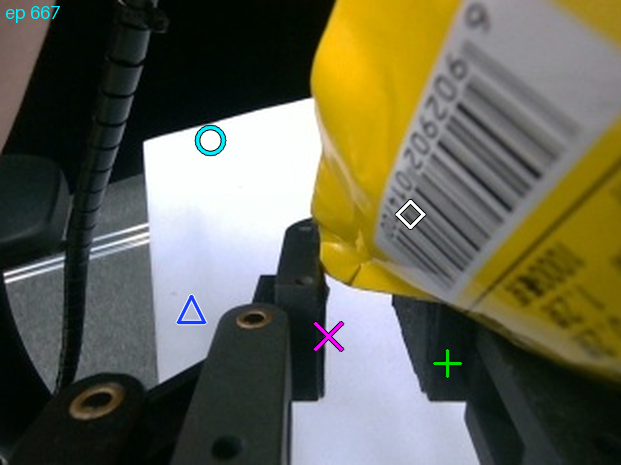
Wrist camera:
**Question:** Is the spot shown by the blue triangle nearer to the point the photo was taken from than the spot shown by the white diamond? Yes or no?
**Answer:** no

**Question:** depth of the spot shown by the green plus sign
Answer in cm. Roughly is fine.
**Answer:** 8 cm

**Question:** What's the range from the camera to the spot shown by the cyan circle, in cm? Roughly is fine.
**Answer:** 36 cm

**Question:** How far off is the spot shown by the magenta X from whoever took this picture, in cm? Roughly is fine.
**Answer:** 23 cm

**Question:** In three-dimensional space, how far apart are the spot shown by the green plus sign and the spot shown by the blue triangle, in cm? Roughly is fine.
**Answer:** 20 cm

